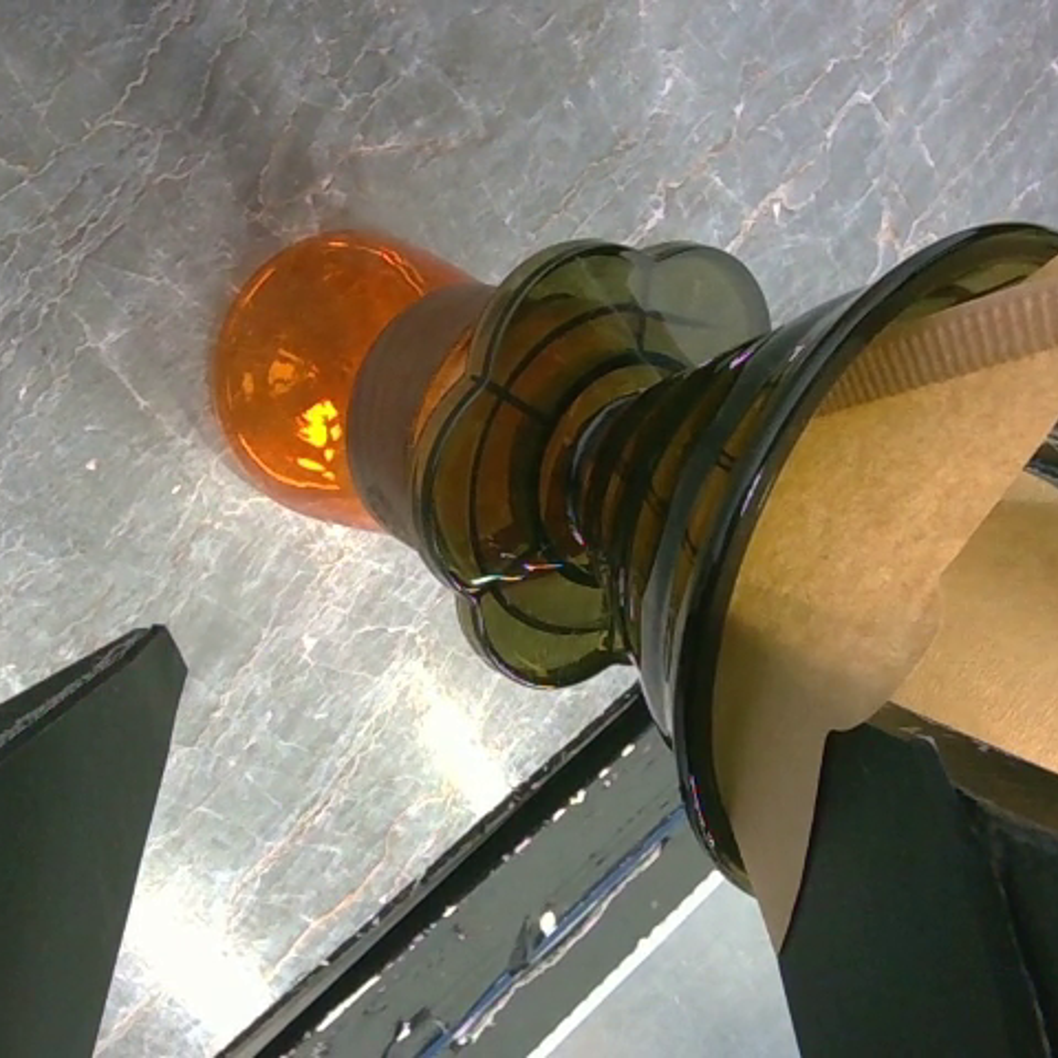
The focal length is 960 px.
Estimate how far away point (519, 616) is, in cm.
19.0
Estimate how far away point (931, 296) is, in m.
0.12
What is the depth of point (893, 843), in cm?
9.1
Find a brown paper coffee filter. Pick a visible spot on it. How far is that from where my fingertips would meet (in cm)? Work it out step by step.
Where the fingertips would meet: at (444, 650), depth: about 14.9 cm
Brown paper coffee filter: at (904, 463), depth: about 10.7 cm
Forward = object depth - fingertip depth = 10.7 - 14.9 = -4.2 cm
Right of the fingertips: about 5.2 cm
Down from the fingertips: about -2.6 cm
Distance = sqrt(forward^2 + right^2 + down^2) = sqrt((-4.2)^2 + 5.2^2 + (-2.6)^2) = 7.2 cm
